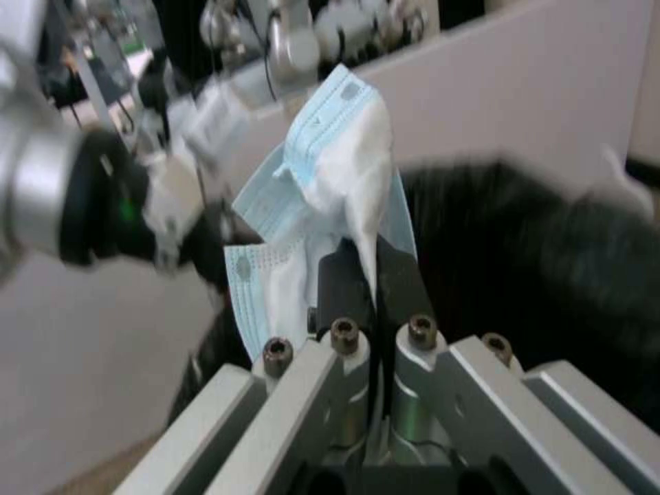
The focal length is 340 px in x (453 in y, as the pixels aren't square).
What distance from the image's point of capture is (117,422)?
0.66 m

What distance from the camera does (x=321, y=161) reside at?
0.12 m

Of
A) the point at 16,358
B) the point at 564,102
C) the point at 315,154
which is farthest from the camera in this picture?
the point at 564,102

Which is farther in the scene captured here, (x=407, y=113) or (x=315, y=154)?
(x=407, y=113)

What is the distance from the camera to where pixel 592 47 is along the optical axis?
0.76m

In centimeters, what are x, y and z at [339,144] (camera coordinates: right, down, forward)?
(0.3, -2.8, 12.0)

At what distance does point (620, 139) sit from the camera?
0.87 meters

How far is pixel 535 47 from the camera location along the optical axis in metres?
0.71

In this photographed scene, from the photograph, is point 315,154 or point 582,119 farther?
point 582,119

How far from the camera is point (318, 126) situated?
0.12 meters

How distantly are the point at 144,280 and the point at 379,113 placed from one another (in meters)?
0.60

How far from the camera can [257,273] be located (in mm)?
151

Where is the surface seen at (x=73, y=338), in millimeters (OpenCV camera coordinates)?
(-458, 121, 589)

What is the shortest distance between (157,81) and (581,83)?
6.987 ft

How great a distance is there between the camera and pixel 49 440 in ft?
2.04

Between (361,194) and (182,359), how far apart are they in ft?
2.14

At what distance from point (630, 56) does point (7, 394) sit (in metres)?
1.41

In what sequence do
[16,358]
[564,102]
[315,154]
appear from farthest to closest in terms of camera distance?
[564,102]
[16,358]
[315,154]

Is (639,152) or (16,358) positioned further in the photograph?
(639,152)

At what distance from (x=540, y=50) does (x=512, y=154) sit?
6.63 inches

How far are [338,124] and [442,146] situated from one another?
2.085ft

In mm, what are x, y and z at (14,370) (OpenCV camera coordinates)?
(-539, 156, 565)

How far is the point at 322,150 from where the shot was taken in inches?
4.72
